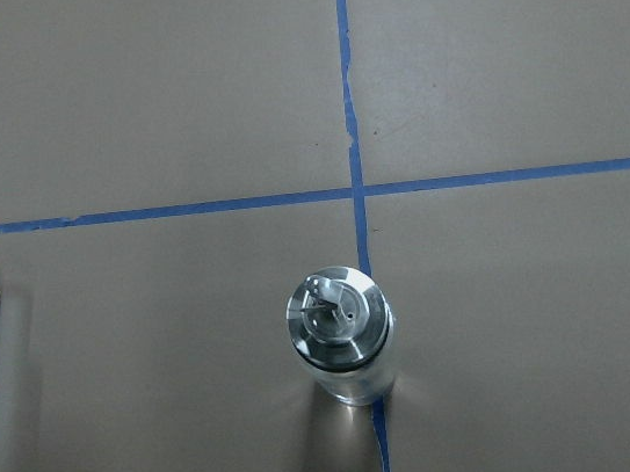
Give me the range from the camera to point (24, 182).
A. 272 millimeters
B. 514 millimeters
B. 514 millimeters
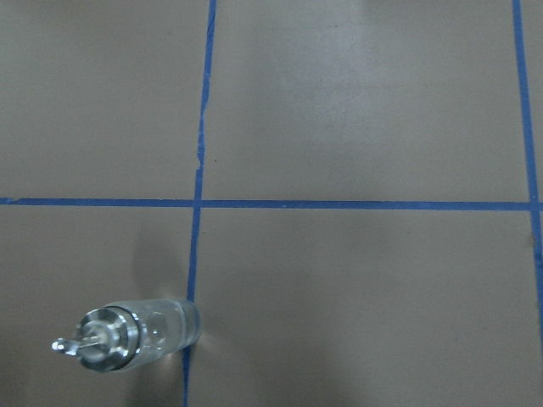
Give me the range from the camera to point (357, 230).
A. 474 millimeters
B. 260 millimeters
A. 474 millimeters
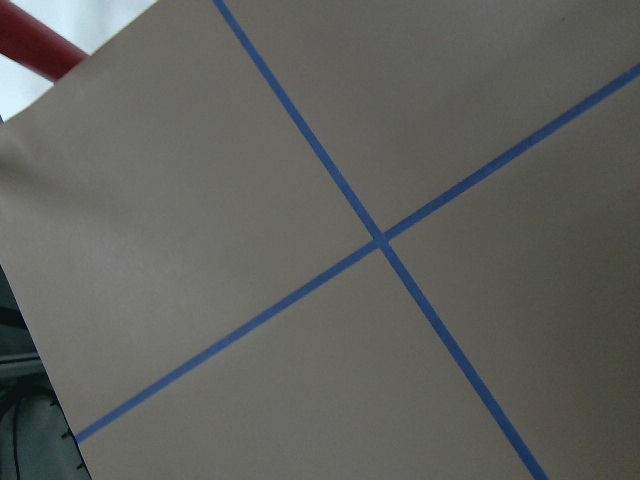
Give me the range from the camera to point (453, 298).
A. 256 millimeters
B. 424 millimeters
B. 424 millimeters
